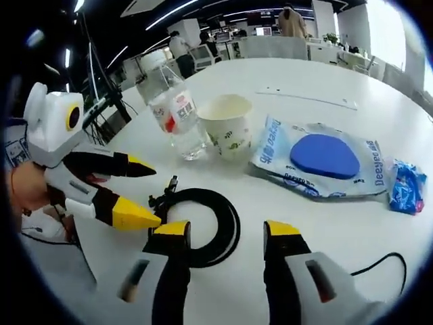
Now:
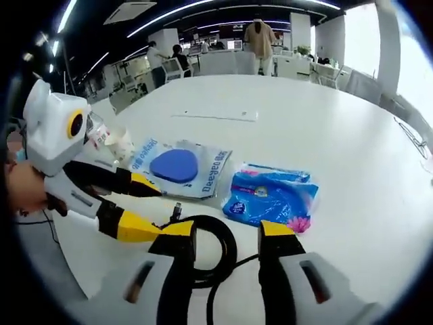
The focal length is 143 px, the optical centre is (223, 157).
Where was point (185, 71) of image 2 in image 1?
[216, 58]
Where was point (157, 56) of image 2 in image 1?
[184, 44]
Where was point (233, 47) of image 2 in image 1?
[263, 33]
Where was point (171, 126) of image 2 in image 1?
[272, 104]
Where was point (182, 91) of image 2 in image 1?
[245, 70]
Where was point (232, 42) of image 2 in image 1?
[261, 29]
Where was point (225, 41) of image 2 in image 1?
[252, 28]
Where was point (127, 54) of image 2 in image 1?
[147, 47]
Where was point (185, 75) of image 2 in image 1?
[216, 61]
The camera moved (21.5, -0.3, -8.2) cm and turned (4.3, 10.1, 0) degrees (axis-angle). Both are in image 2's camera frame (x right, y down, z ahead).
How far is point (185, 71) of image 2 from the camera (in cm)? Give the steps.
Match in image 1: (216, 58)
Lens distortion: too large to triangulate
Estimated depth ≈ 247.3 cm
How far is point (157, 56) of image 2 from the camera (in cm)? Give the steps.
Match in image 1: (184, 44)
Lens distortion: too large to triangulate
Estimated depth ≈ 264.5 cm
